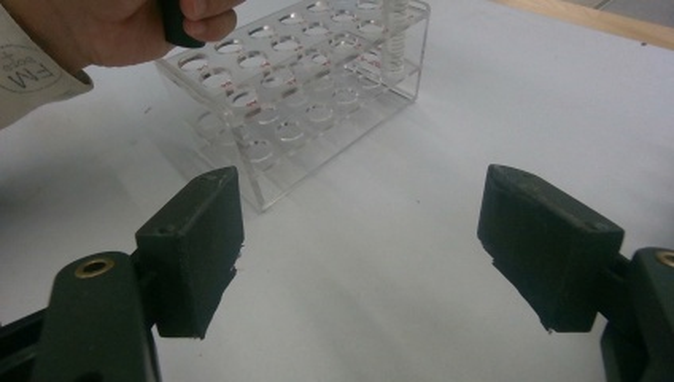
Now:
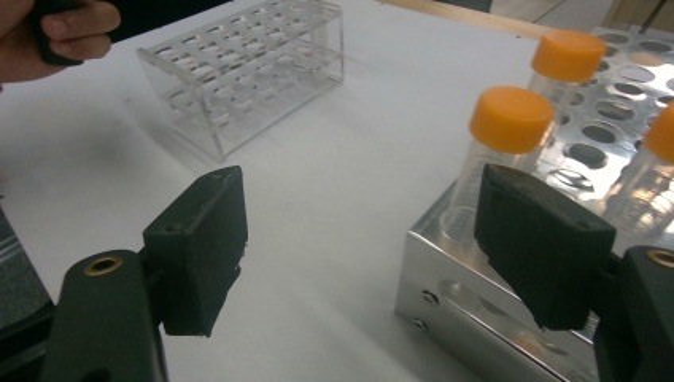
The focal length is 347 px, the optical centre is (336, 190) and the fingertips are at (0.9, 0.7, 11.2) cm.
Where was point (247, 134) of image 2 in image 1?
[297, 175]
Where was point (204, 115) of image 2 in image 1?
[239, 151]
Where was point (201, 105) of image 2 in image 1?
[235, 137]
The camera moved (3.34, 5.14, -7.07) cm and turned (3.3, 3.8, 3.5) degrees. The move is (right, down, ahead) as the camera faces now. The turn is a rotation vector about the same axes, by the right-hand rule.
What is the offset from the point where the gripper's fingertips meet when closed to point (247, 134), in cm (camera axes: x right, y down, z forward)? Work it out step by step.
In image 1: (297, 175)
Lens distortion: small
Corrected for the turn = (297, 175) rotated by (-3.3, -3.8, -3.5) degrees = (273, 198)
Parallax in y = 198 − 134 = 64 px
Pixels from centre = 198 − 190 = 8 px
Depth = (focal length × move down − pixels from centre × move ahead) / parallax = (347 × 5.14 − 8 × (-7.07)) / 64 = (1783.58 − (-56.56)) / 64 = 1840.14 / 64 = 28.8 cm
Right of the camera = (x − centre x) × depth / focal length = (247 − 336) × 28.8 / 347 = -7.4 cm
Down from the camera = (y − centre y) × depth / focal length = (134 − 190) × 28.8 / 347 = -4.6 cm
From the fingertips = (right, down, depth) − fingertips = (-7.4, -4.6, 28.8) − (0.9, 0.7, 11.2) = (-8.3, -5.3, 17.6) cm
If I closed now, would that point be between the fingertips? no
